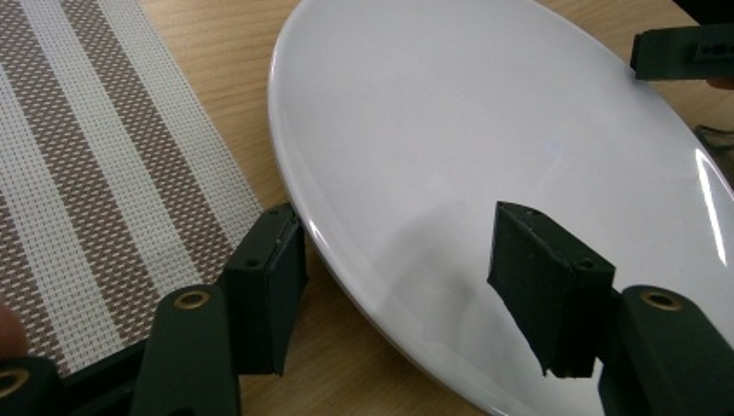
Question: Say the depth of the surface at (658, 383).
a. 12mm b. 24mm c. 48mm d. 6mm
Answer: c

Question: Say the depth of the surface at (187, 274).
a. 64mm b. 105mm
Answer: b

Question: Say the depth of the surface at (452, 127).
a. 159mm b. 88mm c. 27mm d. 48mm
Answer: a

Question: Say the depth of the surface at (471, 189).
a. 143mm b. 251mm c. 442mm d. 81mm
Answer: a

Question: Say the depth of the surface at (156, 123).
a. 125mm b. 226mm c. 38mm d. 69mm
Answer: a

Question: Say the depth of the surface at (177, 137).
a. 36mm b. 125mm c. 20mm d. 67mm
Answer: b

